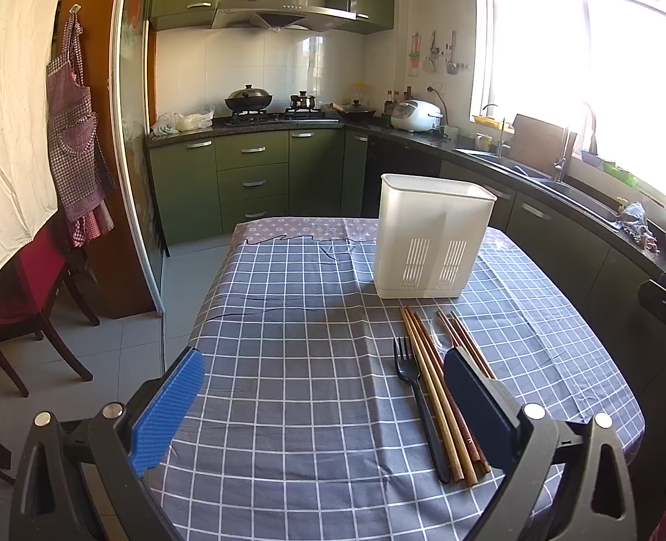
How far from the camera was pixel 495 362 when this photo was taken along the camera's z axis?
29.7 cm

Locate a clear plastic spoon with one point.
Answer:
[440, 334]

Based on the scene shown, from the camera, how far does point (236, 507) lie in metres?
0.159

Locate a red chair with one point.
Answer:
[34, 300]

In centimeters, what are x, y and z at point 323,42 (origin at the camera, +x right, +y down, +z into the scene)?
(-5.8, -185.1, 181.5)

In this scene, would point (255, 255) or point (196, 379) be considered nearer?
point (196, 379)

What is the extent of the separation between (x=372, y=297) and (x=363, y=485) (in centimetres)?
24.9

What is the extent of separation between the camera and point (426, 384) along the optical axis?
0.272 meters

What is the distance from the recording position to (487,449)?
6.7 cm

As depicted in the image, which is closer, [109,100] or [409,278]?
[409,278]

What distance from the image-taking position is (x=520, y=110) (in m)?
1.214

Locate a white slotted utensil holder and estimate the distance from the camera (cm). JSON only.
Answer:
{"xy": [431, 240], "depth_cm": 33.8}

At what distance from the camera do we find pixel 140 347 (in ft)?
3.565

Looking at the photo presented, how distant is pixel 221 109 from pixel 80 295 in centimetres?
159.0

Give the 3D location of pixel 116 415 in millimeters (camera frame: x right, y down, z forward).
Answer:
(-62, 42, 58)

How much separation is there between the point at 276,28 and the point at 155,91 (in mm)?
971

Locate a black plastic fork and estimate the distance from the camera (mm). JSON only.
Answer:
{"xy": [418, 399], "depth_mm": 258}

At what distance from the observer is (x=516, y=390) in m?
0.262

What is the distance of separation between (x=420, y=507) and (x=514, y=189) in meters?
1.021

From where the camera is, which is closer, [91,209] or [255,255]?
[255,255]

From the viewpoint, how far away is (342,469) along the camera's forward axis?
198 millimetres
